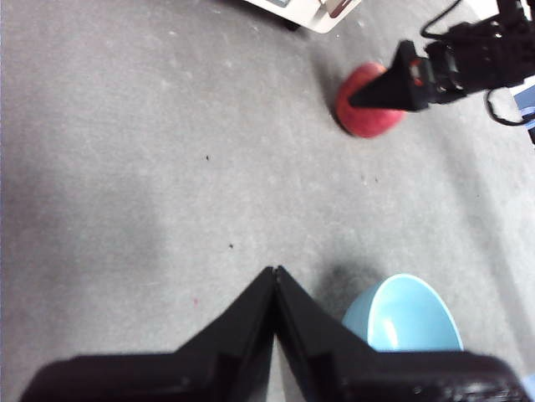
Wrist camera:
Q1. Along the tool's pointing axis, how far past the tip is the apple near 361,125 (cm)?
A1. 30.7 cm

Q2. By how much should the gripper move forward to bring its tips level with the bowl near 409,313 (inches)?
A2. 7.3 in

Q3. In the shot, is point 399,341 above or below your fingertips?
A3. Below

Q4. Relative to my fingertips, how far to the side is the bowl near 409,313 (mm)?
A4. Right: 123 mm

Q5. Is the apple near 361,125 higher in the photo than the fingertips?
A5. Yes

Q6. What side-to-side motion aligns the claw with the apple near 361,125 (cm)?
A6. Right: 9.3 cm

